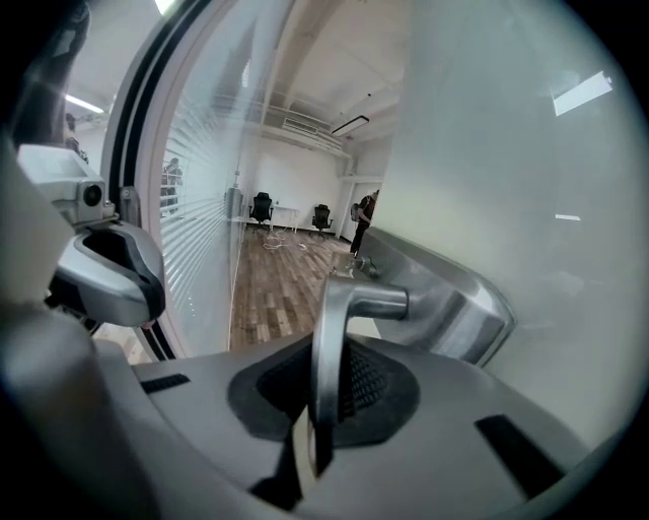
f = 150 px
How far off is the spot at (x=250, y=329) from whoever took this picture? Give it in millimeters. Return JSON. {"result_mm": 1273}
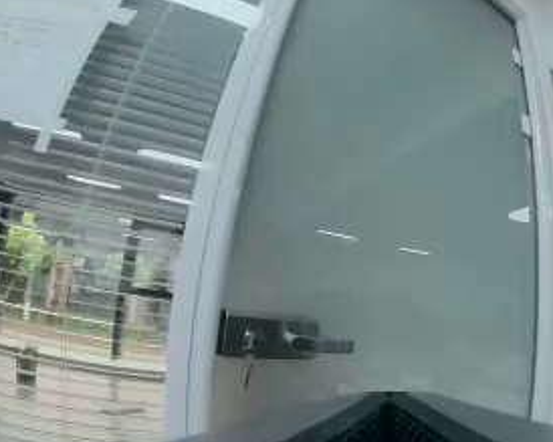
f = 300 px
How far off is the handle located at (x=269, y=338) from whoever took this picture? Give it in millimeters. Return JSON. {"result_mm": 498}
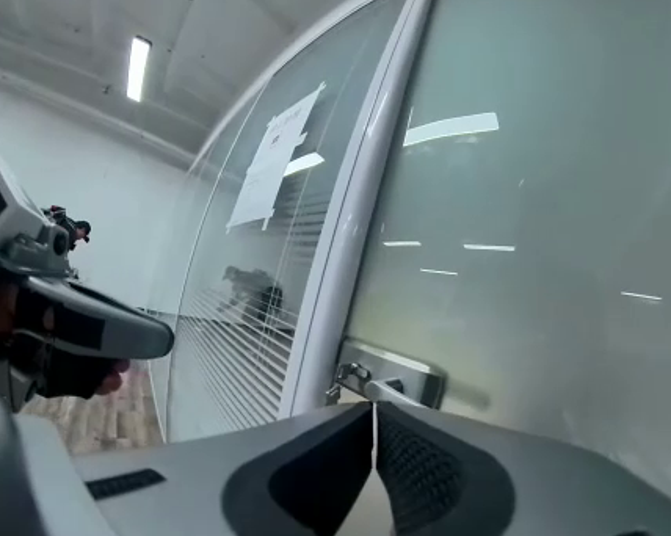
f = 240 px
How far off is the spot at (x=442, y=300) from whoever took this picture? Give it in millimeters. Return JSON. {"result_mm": 285}
